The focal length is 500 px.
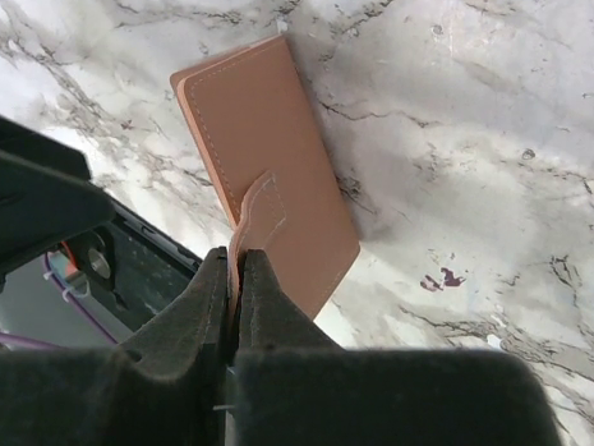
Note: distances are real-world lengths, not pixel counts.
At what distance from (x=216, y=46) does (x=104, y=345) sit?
16.42 inches

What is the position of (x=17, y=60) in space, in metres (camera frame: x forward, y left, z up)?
(0.375, 0.222, 0.129)

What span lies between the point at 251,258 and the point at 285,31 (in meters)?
0.122

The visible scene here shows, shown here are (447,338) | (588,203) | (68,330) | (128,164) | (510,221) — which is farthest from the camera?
(68,330)

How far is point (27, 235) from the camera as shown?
0.186 m

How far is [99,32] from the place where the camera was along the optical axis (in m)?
0.293

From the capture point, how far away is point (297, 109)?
8.25 inches

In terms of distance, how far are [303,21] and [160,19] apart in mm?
93

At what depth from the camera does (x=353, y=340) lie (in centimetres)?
28.8

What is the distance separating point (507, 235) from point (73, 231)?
17.2 centimetres

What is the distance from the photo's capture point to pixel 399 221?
228 mm

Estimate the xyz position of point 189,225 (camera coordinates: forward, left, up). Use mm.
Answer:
(335, 73, -2)

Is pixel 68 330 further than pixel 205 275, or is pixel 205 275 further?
pixel 68 330

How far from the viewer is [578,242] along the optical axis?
7.28 inches

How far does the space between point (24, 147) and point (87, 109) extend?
0.129 m

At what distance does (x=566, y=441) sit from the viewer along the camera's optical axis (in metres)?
0.233

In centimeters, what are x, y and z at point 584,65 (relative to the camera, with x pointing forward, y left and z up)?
(15.6, -8.8, 4.8)

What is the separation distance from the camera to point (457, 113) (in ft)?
0.613

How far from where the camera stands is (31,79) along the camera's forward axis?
376mm

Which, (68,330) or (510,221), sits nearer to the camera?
(510,221)

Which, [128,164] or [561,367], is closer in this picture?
[561,367]

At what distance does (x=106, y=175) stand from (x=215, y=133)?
24.7 cm

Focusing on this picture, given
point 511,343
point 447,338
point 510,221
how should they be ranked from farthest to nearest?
1. point 447,338
2. point 511,343
3. point 510,221
